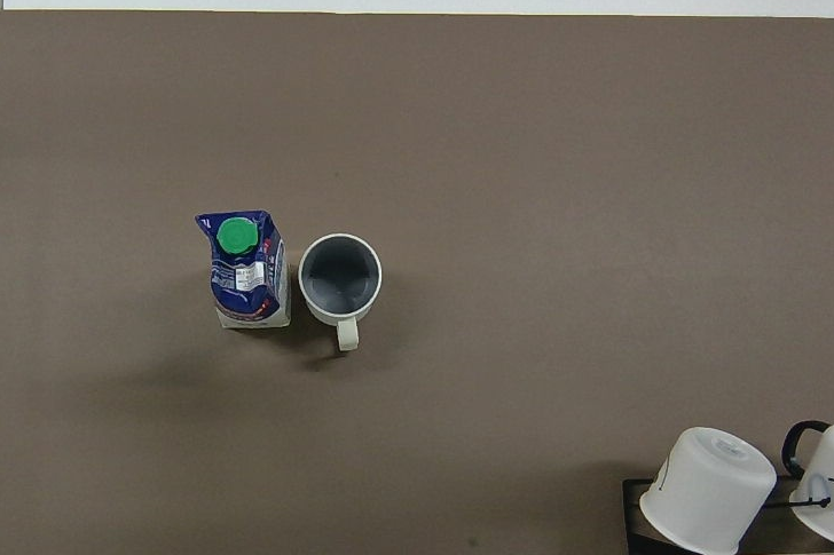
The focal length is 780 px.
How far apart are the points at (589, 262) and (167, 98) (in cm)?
50.7
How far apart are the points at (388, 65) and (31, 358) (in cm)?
51.4
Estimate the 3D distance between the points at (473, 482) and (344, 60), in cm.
49.3
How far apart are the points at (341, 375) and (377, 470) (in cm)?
10.9
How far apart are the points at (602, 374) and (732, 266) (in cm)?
19.2
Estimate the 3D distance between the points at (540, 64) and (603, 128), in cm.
10.2
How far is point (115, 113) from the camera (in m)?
0.887
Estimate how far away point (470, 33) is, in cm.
89.1
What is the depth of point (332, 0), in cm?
90.7
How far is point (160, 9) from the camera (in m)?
0.900
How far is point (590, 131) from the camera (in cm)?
88.1
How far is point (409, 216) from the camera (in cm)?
87.4
